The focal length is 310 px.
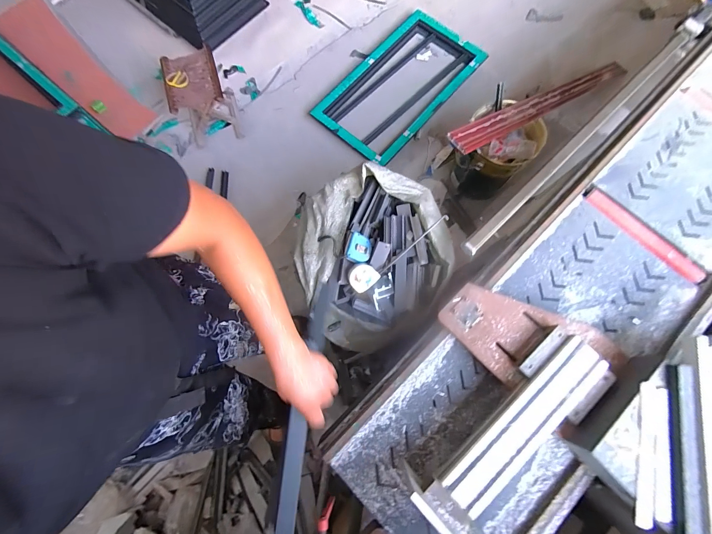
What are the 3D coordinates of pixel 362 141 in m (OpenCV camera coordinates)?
(0.033, -0.641, 1.575)

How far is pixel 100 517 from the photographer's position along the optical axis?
1.151 m

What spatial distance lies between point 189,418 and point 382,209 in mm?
629

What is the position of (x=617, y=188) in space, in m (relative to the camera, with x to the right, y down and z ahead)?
(0.651, -0.195, 0.768)

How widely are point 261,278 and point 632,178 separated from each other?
0.929m

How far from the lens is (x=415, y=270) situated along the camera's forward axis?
0.807m

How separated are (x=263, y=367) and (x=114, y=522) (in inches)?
28.64

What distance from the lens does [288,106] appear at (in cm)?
166.1

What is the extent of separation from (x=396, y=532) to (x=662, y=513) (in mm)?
448

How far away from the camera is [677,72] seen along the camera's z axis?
2.789ft

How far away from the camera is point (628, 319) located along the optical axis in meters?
0.692

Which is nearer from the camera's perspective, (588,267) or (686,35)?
(588,267)

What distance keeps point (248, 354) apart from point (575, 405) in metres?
0.630

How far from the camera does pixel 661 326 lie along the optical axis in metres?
0.684

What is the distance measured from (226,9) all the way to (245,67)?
0.282 m

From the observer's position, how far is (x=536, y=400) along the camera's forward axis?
57.8cm

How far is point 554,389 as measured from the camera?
57.8cm

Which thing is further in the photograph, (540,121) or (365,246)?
(540,121)

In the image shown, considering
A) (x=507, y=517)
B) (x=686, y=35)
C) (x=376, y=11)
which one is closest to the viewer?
(x=507, y=517)

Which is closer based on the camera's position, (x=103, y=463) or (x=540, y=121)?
(x=103, y=463)

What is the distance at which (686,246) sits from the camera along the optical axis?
2.399 feet

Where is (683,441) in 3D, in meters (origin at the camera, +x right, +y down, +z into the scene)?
(0.544, 0.290, 0.512)

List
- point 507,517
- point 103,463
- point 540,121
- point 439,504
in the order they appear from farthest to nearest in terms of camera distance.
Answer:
point 540,121 > point 507,517 > point 439,504 > point 103,463
